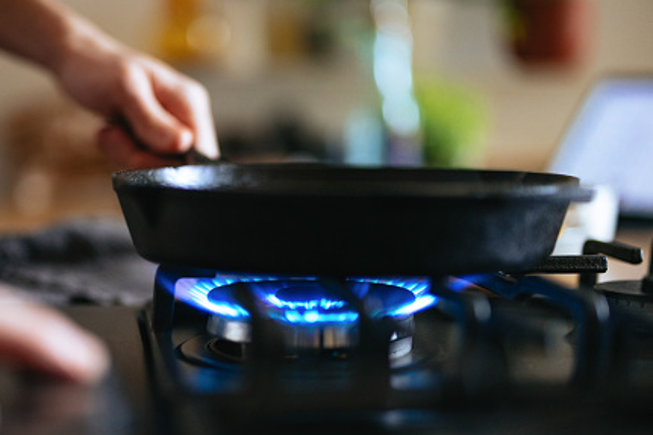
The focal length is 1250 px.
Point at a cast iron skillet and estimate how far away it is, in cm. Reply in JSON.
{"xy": [344, 219], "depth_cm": 61.9}
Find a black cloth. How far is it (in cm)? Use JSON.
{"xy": [49, 264], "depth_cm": 101.8}
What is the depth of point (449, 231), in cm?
62.4
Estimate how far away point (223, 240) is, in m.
0.64
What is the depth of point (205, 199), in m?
0.63
